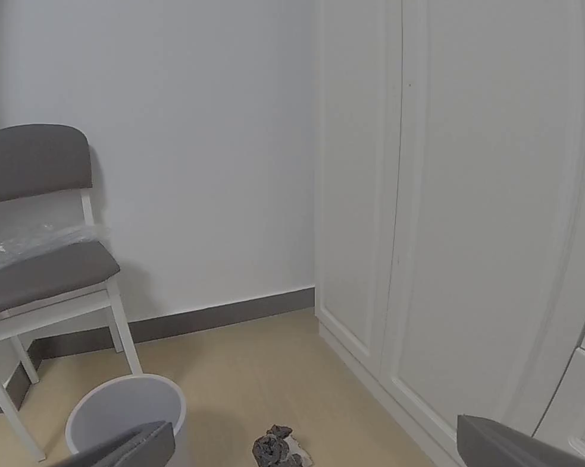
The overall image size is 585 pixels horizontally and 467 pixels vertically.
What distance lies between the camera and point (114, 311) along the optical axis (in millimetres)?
645

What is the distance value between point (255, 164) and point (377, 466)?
0.995 metres

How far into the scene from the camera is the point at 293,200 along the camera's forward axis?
46.68 inches

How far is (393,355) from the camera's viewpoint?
0.661 metres

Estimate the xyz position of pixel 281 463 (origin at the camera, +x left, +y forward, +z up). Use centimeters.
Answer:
(2.6, 48.8, -43.3)

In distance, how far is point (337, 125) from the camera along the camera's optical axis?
80.1cm

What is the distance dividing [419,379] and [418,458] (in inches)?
8.39

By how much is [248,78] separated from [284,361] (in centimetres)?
96.8

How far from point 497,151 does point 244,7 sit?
979 millimetres

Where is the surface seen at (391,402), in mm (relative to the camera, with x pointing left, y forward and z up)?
(-257, 701, -437)

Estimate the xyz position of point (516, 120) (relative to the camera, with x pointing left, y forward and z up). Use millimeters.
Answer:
(-300, 350, 162)

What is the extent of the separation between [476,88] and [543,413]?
1.608 feet

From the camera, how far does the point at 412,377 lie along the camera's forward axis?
60.4cm

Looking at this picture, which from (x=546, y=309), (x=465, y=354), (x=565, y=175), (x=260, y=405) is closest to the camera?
(x=565, y=175)

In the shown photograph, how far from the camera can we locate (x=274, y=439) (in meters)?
0.502

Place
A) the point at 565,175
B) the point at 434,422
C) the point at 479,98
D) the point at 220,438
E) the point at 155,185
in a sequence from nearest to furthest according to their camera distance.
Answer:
the point at 565,175, the point at 479,98, the point at 434,422, the point at 220,438, the point at 155,185

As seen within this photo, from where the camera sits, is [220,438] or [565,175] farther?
[220,438]

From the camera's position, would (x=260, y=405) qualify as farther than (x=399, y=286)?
Yes

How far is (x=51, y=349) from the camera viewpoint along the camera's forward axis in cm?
93.3

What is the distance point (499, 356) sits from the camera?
39.9cm

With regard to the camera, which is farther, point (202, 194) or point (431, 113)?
point (202, 194)

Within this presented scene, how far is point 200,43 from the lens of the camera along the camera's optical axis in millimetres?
929

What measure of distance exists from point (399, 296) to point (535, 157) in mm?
391
